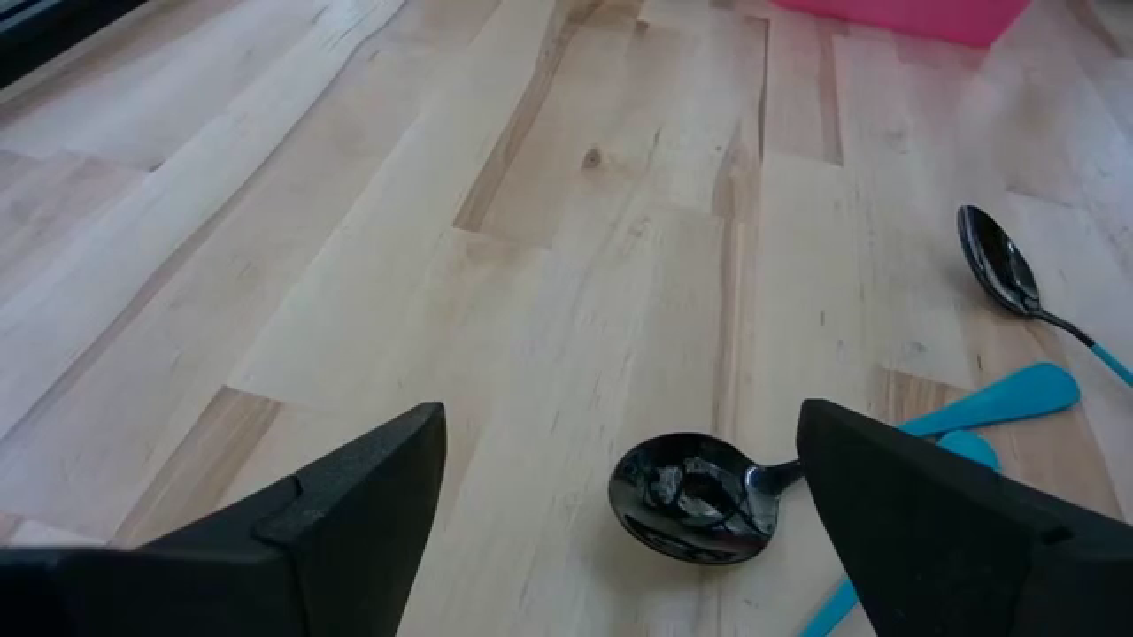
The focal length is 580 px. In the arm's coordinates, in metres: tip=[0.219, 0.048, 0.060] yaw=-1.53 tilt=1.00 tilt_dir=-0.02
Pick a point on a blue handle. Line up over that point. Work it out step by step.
Blue handle: pixel (1103, 354)
Where the gripper would land: (583, 543)
Error right in the image ≈ 0.211 m
Error up in the image ≈ 0.076 m
Image right, in the arm's axes = (cos(yaw), sin(yaw)) = (cos(-1.53), sin(-1.53)) = (0.041, -0.999)
Image up, in the arm's axes = (-sin(yaw), cos(yaw)) = (0.999, 0.041)
Move = error right × image right + error up × image up = 0.211 × (0.041, -0.999) + 0.076 × (0.999, 0.041) = (0.085, -0.208) m
Goal = tip + move = (0.219, 0.048) + (0.085, -0.208) = (0.304, -0.160) m
Length of the move = √(0.085² + (-0.208)²) = 0.225 m
Lined up to begin with (within 0.02 m)? 0.225 ≥ 0.02, so no
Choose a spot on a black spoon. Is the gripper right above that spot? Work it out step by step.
Black spoon: pixel (994, 255)
Where the gripper would land: (583, 543)
Error right in the image ≈ 0.179 m
Error up in the image ≈ 0.121 m
Image right, in the arm's axes = (cos(yaw), sin(yaw)) = (cos(-1.53), sin(-1.53)) = (0.041, -0.999)
Image up, in the arm's axes = (-sin(yaw), cos(yaw)) = (0.999, 0.041)
Move = error right × image right + error up × image up = 0.179 × (0.041, -0.999) + 0.121 × (0.999, 0.041) = (0.128, -0.174) m
Goal = tip + move = (0.219, 0.048) + (0.128, -0.174) = (0.347, -0.126) m
Length of the move = √(0.128² + (-0.174)²) = 0.216 m
Lined up (within 0.02 m)? 0.216 ≥ 0.02, so no
